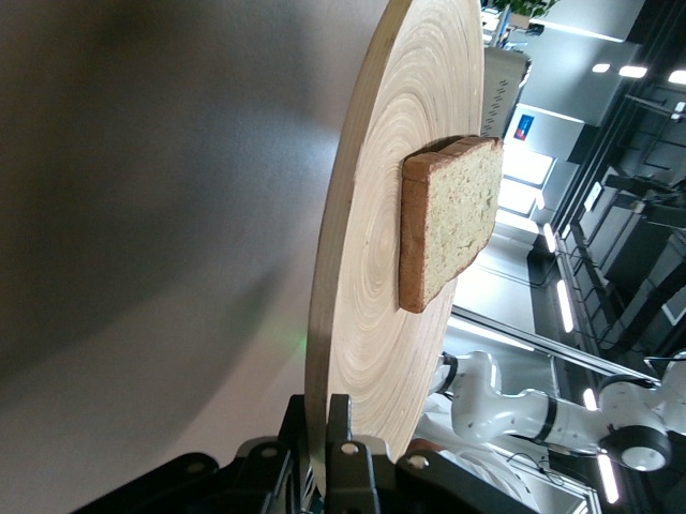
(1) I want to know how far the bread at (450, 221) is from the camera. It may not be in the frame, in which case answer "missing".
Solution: approx. 23 cm
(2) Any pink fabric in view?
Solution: no
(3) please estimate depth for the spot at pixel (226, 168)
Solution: approx. 24 cm
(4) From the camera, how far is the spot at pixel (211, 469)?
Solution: approx. 11 cm
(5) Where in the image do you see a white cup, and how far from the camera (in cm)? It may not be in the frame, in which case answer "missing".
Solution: missing
